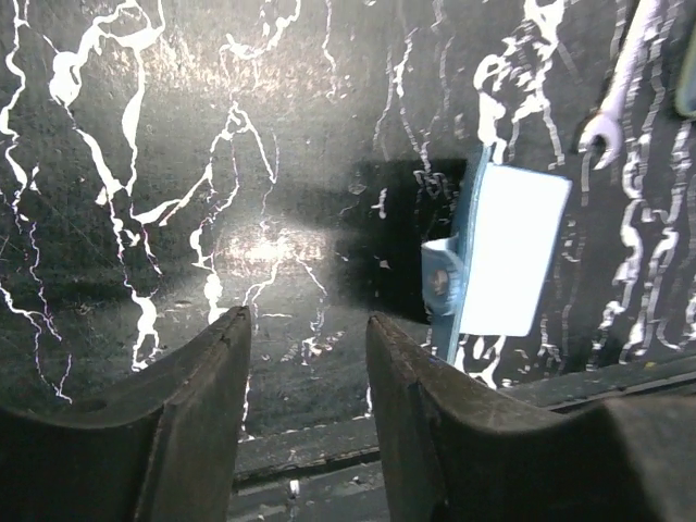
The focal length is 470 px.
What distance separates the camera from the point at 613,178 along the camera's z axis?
1.116 feet

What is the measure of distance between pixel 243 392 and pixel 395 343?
5.2 cm

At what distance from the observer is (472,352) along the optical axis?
31.9cm

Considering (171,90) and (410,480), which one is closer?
(410,480)

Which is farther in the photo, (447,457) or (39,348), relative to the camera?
(39,348)

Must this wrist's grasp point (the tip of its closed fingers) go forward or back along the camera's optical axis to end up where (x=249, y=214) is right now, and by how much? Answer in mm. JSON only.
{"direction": "forward", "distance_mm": 82}

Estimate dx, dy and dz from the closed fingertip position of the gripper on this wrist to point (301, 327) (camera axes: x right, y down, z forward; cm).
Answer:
(-1.2, 1.8, 10.9)

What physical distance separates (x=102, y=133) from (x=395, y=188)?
0.489 feet

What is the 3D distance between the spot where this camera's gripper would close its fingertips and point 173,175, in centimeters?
10.7

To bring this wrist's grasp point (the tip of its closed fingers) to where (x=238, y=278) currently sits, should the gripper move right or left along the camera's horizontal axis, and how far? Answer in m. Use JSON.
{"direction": "left", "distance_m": 0.042}

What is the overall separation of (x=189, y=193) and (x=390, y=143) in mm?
110

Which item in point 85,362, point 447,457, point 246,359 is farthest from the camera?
point 85,362

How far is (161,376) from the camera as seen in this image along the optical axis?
0.088 metres

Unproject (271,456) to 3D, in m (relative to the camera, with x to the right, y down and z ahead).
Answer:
(-0.045, 0.114, 0.270)

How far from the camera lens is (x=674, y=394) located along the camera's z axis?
438 mm

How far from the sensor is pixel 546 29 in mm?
285

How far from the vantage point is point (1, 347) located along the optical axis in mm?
193

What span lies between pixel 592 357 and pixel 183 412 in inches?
14.74

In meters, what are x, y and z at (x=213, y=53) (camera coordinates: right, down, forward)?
(-0.060, -0.093, 0.206)

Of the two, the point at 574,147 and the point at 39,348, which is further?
the point at 574,147

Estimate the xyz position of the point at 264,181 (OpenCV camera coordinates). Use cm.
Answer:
(-4.1, -3.9, 23.0)

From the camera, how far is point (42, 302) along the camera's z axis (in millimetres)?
197

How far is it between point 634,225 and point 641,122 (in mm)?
74

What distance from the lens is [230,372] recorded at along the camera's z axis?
115mm

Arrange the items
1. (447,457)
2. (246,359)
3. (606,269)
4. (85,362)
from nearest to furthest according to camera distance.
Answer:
(447,457)
(246,359)
(85,362)
(606,269)

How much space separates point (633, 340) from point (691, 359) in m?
0.094

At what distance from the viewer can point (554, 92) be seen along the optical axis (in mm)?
299
